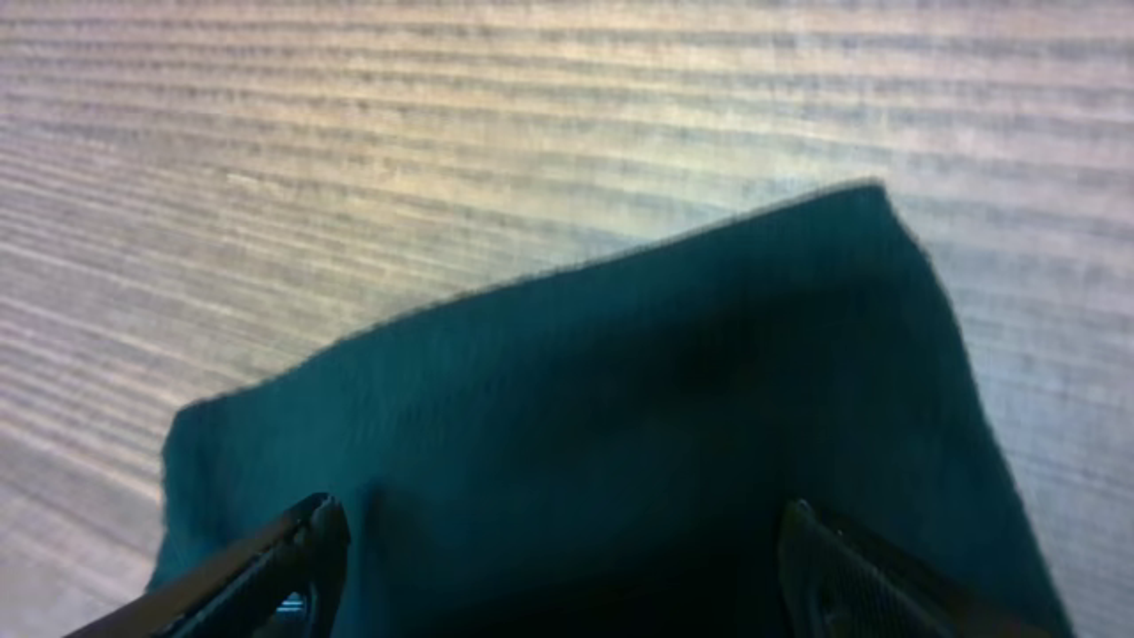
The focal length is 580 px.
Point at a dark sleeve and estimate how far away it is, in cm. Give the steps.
Position in the image: (622, 390)
Edge pixels: (180, 414), (979, 410)
Span in the image = √((979 - 180)² + (414 - 410)²) = 799 px
Physical span ≈ 16.4 cm
Distance = focal length × physical span / span in the image = 580 × 16.4 / 799 = 11.9 cm
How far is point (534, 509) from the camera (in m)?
0.109
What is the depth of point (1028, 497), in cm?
9.4
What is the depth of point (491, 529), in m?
0.110
